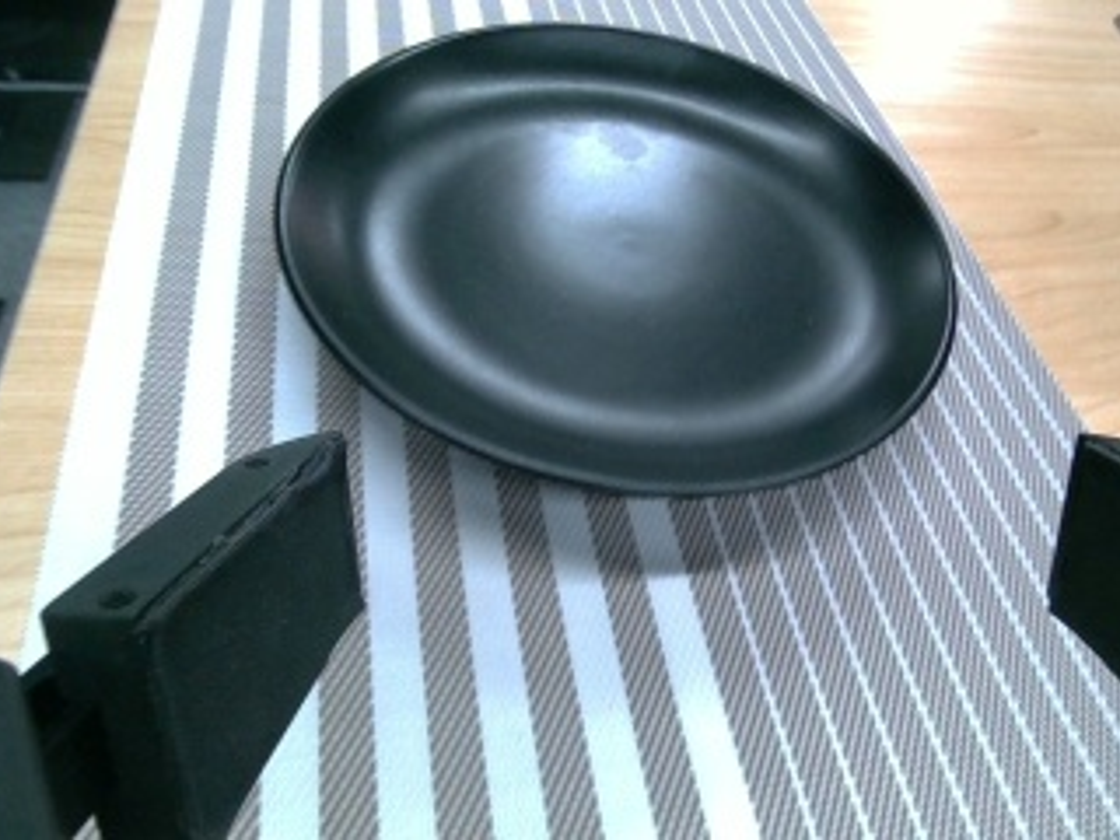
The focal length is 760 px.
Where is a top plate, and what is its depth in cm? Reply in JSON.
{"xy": [617, 260], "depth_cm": 26.3}
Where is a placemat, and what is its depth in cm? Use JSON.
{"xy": [778, 663], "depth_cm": 19.1}
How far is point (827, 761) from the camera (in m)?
0.180
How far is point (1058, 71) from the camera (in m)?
0.406
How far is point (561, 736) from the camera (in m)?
0.173
